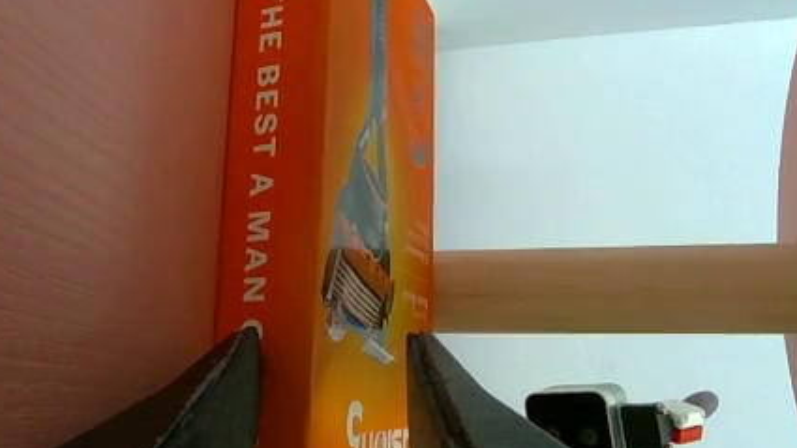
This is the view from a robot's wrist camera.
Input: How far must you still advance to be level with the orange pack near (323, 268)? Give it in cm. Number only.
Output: 1.5
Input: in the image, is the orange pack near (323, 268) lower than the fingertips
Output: no
